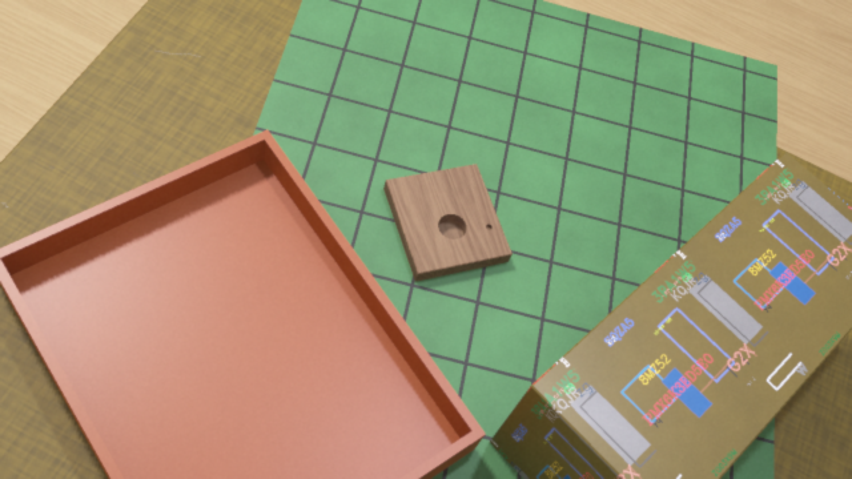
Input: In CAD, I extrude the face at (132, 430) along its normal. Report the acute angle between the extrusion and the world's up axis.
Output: 0°
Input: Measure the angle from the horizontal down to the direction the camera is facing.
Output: 59°
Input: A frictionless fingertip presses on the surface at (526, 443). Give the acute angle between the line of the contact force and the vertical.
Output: 90°
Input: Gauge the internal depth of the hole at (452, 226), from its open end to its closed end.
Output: 9 mm
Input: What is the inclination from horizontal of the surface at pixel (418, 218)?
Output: 0°
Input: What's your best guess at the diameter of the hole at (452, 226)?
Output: 18 mm
